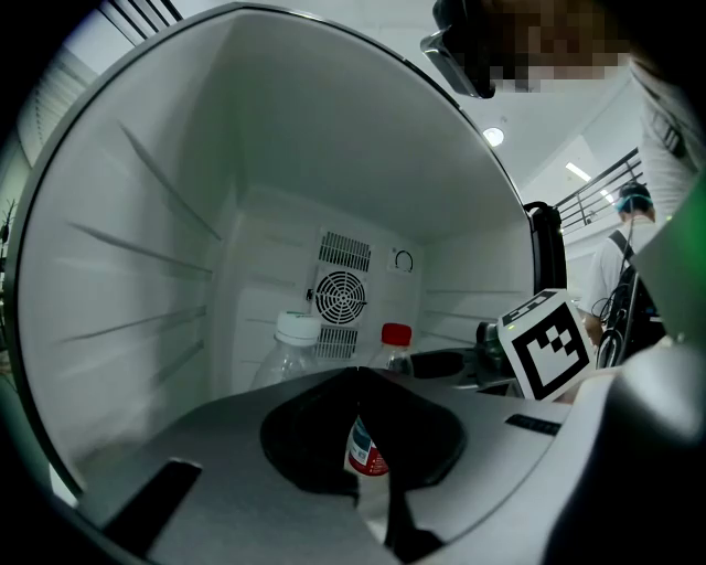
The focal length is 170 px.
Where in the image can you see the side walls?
(120, 276)

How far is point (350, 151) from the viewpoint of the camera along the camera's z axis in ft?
0.446

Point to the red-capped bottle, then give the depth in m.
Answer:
[394,344], 0.161 m

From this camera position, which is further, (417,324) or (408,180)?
(417,324)

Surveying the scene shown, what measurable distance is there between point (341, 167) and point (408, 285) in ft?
0.771

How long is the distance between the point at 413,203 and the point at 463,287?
6.20 inches

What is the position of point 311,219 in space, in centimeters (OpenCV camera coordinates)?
(-6.7, -10.1, 23.2)

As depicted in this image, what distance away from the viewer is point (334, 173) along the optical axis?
170mm

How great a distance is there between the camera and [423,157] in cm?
12.8

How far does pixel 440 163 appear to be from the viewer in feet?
0.428

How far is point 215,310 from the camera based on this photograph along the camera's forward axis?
170 mm

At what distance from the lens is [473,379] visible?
0.104 m

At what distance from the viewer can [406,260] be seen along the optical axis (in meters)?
0.315

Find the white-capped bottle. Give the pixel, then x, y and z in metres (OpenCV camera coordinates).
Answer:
(290, 351), at (-0.044, 0.043, 0.103)

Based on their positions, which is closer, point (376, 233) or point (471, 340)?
point (471, 340)

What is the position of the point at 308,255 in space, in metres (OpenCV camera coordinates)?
(-0.069, -0.046, 0.231)

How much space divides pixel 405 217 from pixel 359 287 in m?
0.132

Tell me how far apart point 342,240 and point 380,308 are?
0.132 meters

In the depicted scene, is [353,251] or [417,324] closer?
[353,251]

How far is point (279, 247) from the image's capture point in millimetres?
212
